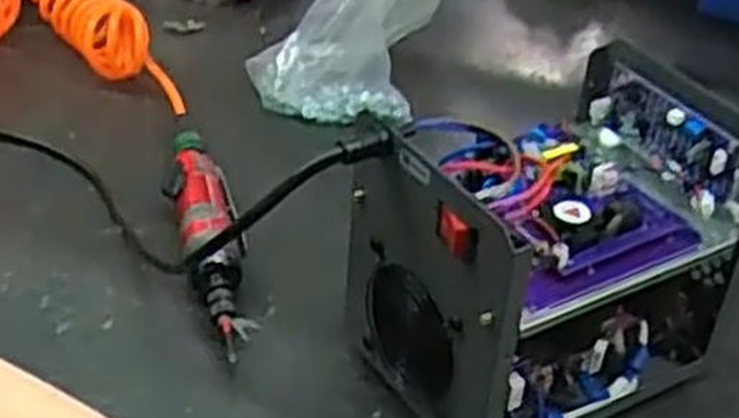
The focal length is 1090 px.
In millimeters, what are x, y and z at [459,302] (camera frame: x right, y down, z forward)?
(51, 53, 616)

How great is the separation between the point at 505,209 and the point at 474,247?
0.138ft

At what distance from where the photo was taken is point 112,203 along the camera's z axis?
876mm

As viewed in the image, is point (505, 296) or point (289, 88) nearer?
point (505, 296)

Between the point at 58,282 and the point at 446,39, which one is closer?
the point at 58,282

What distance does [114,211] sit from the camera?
866mm

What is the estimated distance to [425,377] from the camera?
2.230 feet

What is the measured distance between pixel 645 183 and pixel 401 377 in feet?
0.646

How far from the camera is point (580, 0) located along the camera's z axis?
1271 millimetres

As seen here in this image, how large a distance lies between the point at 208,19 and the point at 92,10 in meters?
0.166

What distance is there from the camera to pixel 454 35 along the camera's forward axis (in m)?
1.213

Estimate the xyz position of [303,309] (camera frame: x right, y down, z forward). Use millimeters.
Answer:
(-48, 73, 794)

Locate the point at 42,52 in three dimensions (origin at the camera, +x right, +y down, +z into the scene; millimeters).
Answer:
(-325, -156, 1078)

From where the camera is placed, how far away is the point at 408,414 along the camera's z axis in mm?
716

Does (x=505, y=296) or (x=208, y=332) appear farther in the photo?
(x=208, y=332)

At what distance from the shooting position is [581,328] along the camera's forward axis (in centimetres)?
65.5

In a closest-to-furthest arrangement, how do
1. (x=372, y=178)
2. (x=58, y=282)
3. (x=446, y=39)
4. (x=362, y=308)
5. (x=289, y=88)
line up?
(x=372, y=178) < (x=362, y=308) < (x=58, y=282) < (x=289, y=88) < (x=446, y=39)

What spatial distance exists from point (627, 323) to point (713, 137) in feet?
0.456

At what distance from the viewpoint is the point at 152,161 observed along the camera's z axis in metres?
0.901

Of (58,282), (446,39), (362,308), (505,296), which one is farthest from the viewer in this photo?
(446,39)

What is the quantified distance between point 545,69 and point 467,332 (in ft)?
1.940

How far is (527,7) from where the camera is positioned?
125.5 cm

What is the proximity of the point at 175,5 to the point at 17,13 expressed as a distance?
0.173 m
